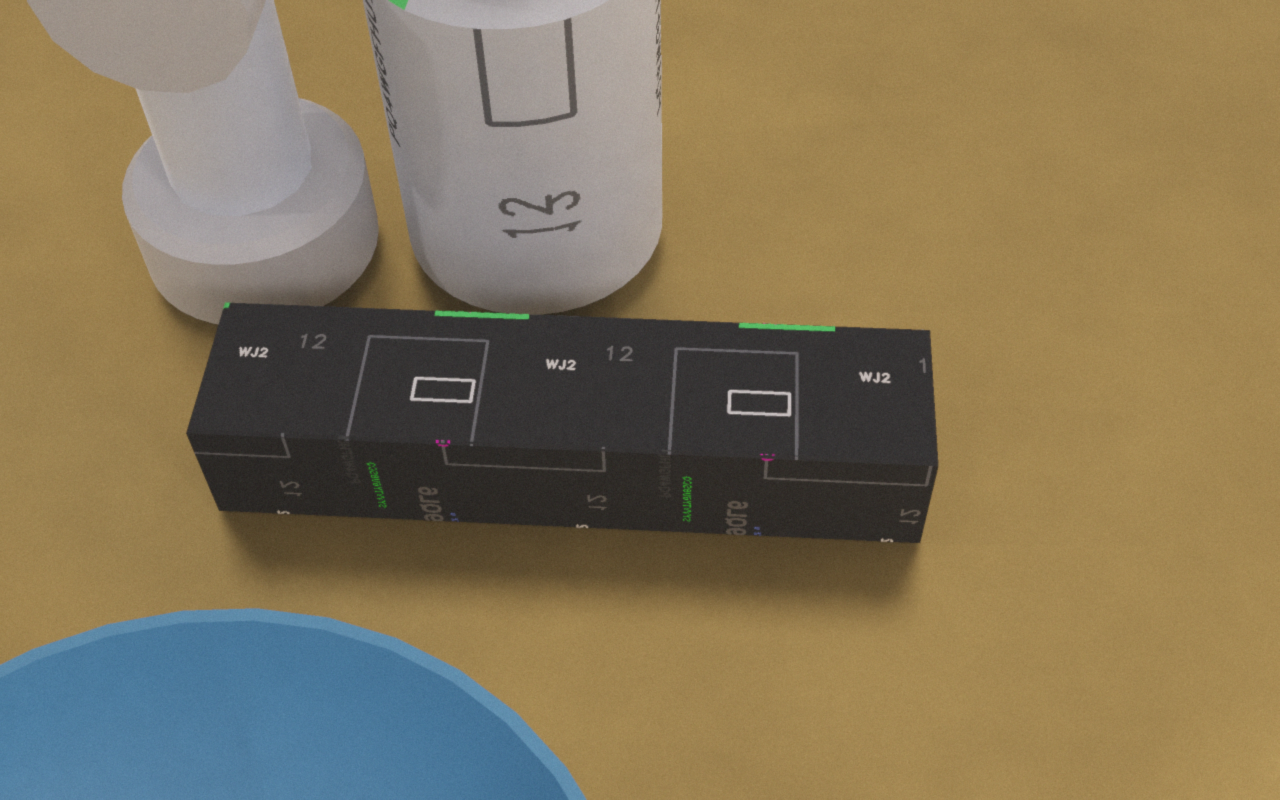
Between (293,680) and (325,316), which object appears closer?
(293,680)

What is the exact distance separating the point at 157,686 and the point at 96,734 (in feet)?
0.06

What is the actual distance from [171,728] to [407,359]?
111 millimetres

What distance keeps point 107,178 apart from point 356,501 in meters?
0.16

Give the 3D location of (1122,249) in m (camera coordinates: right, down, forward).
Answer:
(0.147, -0.046, 0.473)

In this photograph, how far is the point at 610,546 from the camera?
412 mm

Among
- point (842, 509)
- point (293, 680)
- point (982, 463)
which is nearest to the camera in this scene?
point (293, 680)

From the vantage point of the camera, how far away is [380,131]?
0.51 metres

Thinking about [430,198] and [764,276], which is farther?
[764,276]

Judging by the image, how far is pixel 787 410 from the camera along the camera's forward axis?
0.39 m

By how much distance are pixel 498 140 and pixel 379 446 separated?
0.275 feet

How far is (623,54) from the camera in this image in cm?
39.3

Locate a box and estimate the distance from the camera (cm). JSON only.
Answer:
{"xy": [569, 421], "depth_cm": 39.1}

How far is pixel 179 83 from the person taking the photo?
388 mm

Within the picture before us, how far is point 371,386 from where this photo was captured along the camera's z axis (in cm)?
39.8

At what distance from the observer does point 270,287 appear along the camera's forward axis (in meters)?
0.44

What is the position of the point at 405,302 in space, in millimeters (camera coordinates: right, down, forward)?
(-70, -29, 465)

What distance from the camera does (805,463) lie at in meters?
0.38
